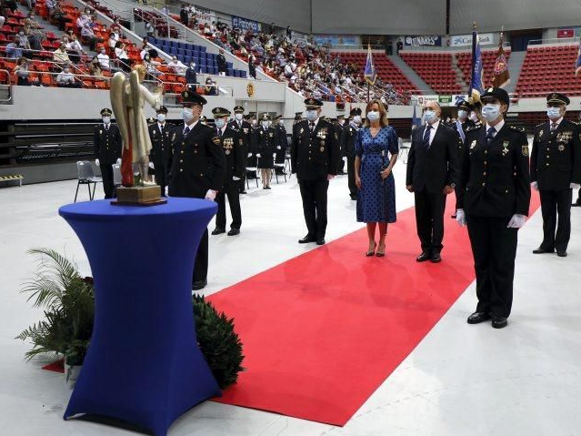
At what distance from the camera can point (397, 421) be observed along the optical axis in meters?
2.89

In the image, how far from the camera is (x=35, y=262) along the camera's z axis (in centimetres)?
621

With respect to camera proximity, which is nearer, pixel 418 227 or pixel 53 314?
pixel 53 314

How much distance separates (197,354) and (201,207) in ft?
2.46

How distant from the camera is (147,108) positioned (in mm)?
16314

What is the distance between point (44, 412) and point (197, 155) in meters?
2.85

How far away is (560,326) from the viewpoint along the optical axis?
13.9 feet

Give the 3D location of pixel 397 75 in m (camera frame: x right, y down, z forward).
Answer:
(6.34, -8.44, 36.76)

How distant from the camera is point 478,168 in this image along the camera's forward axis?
4216mm

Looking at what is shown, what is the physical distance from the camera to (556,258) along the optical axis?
6.30 m

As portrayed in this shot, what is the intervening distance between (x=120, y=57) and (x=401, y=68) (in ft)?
78.2

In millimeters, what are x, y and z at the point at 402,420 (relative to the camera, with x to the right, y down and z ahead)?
(521, 944, 2905)

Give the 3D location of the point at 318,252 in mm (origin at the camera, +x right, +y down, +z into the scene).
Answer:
(304, 373, 6719)

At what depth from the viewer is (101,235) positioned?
8.64 ft

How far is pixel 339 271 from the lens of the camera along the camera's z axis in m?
5.84

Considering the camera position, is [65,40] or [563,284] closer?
[563,284]

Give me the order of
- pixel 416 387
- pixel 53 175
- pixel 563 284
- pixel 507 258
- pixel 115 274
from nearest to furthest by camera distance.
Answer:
pixel 115 274 < pixel 416 387 < pixel 507 258 < pixel 563 284 < pixel 53 175

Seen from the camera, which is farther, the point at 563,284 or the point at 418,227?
the point at 418,227

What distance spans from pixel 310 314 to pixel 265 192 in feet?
26.3

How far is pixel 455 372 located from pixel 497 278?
985 millimetres

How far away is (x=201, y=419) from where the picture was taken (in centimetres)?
293

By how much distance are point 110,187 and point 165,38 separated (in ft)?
42.7

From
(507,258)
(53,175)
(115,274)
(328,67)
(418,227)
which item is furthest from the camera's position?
(328,67)
